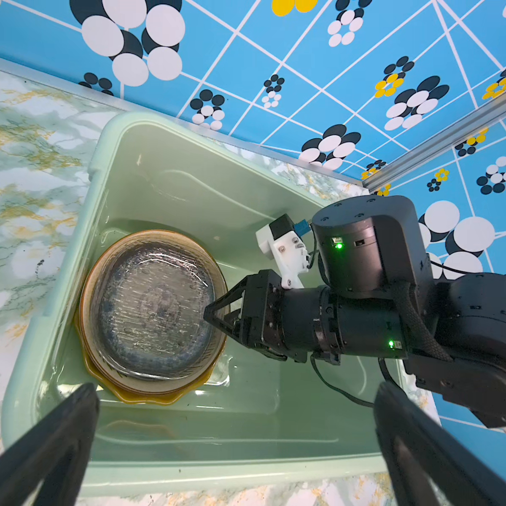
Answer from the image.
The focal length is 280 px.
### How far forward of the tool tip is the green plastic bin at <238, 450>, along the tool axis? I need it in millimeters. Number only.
63

